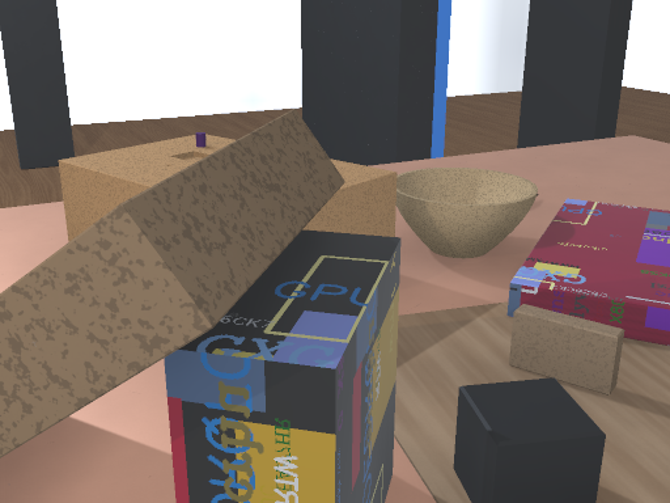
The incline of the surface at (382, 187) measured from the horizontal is 90°.
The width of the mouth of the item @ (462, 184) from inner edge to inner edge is 98 millimeters.
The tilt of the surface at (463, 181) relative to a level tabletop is 69°.
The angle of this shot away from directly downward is 70°.
